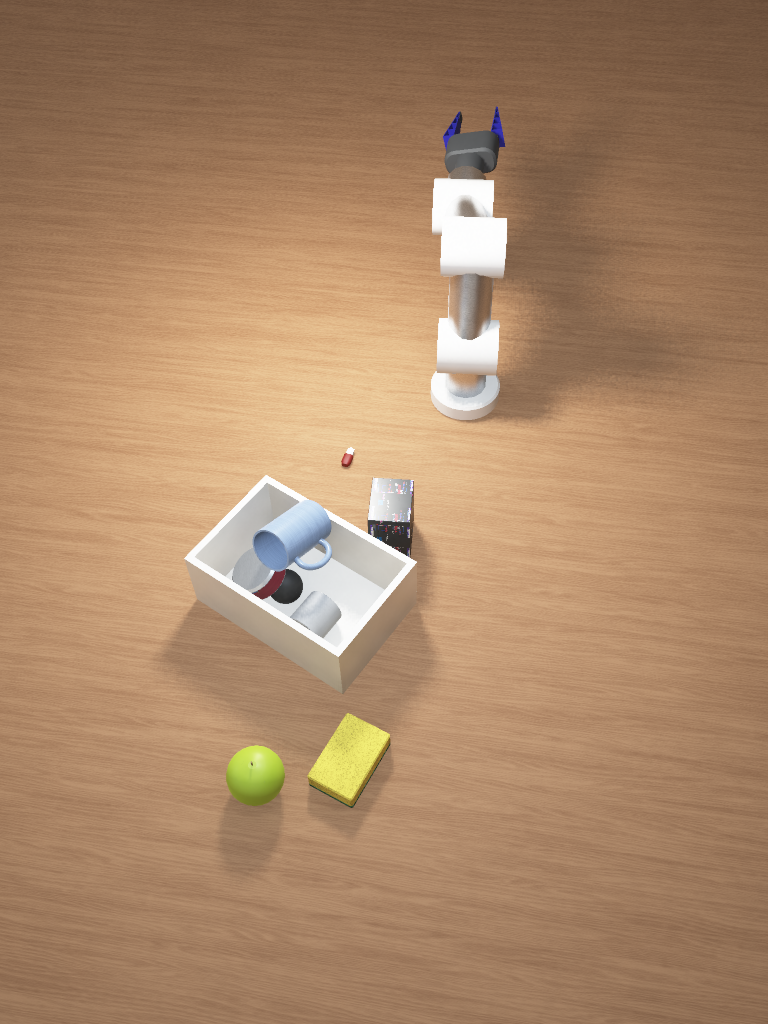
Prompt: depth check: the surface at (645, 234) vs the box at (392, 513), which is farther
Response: surface at (645, 234)

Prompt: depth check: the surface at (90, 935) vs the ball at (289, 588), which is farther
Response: ball at (289, 588)

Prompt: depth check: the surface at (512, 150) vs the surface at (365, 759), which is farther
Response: surface at (512, 150)

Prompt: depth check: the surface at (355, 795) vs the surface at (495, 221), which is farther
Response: surface at (495, 221)

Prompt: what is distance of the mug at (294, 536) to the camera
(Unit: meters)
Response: 1.58

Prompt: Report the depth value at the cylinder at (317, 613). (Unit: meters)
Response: 1.60

